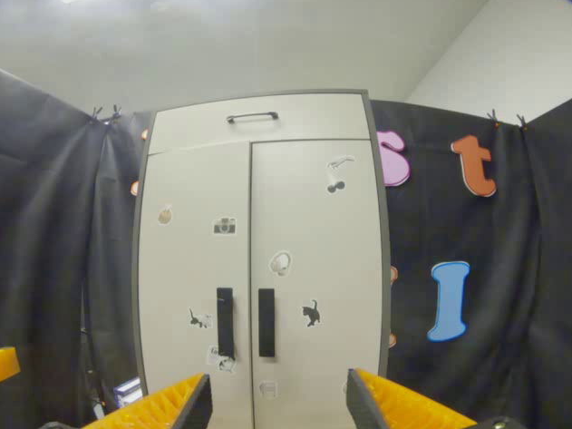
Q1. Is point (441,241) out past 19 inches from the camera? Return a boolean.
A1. True

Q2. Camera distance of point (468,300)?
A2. 85.6 centimeters.

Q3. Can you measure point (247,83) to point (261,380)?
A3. 250.4 centimeters.

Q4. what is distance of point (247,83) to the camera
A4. 230.9 centimeters.

